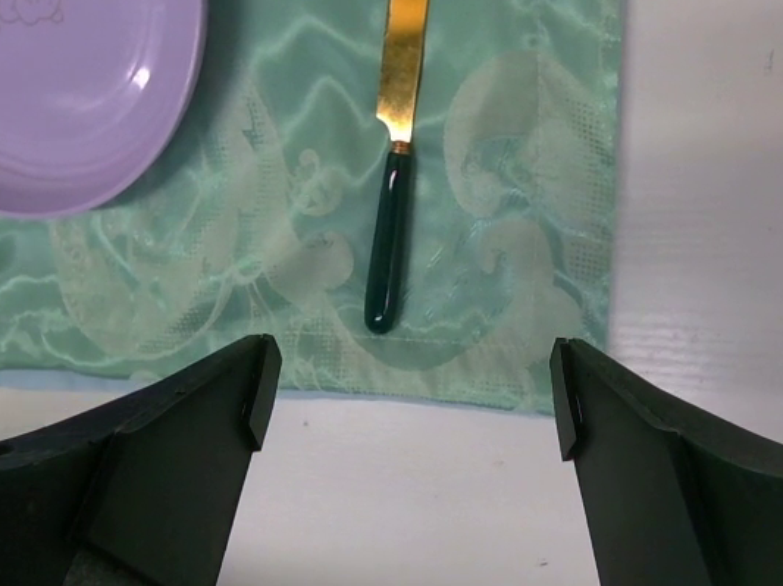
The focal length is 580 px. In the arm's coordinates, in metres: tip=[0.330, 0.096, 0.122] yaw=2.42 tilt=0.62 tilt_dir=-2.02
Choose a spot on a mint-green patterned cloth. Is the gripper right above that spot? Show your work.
Mint-green patterned cloth: pixel (243, 235)
Spot straight below the gripper: (469, 257)
Offset right in the picture ≈ -0.102 m
Offset up in the picture ≈ 0.006 m
Picture right, in the arm's axes = (cos(yaw), sin(yaw)) = (cos(2.42), sin(2.42)) = (-0.751, 0.661)
Picture up, in the arm's axes = (-sin(yaw), cos(yaw)) = (-0.661, -0.751)
Move = offset right · picture right + offset up · picture up = -0.102 · (-0.751, 0.661) + 0.006 · (-0.661, -0.751) = (0.073, -0.072) m
Goal = tip + move = (0.330, 0.096) + (0.073, -0.072) = (0.403, 0.024) m
Distance to move = √(0.073² + (-0.072)²) = 0.103 m
Lined up (within 0.02 m)? 0.103 ≥ 0.02, so no
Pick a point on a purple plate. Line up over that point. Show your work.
Purple plate: pixel (80, 22)
Spot straight below the gripper: (469, 257)
Offset right in the picture ≈ -0.167 m
Offset up in the picture ≈ 0.096 m
Picture right, in the arm's axes = (cos(yaw), sin(yaw)) = (cos(2.42), sin(2.42)) = (-0.751, 0.661)
Picture up, in the arm's axes = (-sin(yaw), cos(yaw)) = (-0.661, -0.751)
Move = offset right · picture right + offset up · picture up = -0.167 · (-0.751, 0.661) + 0.096 · (-0.661, -0.751) = (0.062, -0.182) m
Goal = tip + move = (0.330, 0.096) + (0.062, -0.182) = (0.392, -0.086) m
Distance to move = √(0.062² + (-0.182)²) = 0.192 m
Lined up before moving (within 0.02 m)? 0.192 ≥ 0.02, so no
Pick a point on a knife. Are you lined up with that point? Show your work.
Knife: pixel (403, 49)
Spot straight below the gripper: (469, 257)
Offset right in the picture ≈ -0.027 m
Offset up in the picture ≈ 0.083 m
Picture right, in the arm's axes = (cos(yaw), sin(yaw)) = (cos(2.42), sin(2.42)) = (-0.751, 0.661)
Picture up, in the arm's axes = (-sin(yaw), cos(yaw)) = (-0.661, -0.751)
Move = offset right · picture right + offset up · picture up = -0.027 · (-0.751, 0.661) + 0.083 · (-0.661, -0.751) = (-0.035, -0.080) m
Goal = tip + move = (0.330, 0.096) + (-0.035, -0.080) = (0.295, 0.016) m
Distance to move = √((-0.035)² + (-0.080)²) = 0.087 m
Lined up (within 0.02 m)? 0.087 ≥ 0.02, so no
